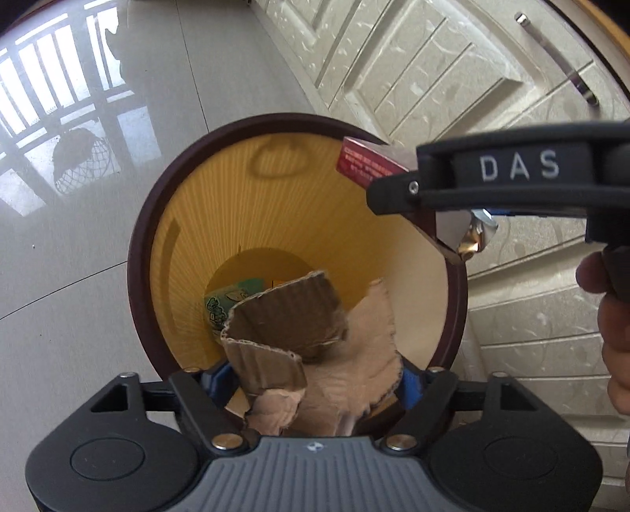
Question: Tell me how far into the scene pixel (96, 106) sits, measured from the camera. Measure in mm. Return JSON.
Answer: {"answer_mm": 400}

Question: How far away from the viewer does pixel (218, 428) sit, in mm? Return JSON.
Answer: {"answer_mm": 65}

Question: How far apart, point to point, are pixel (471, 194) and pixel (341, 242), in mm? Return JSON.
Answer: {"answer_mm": 292}

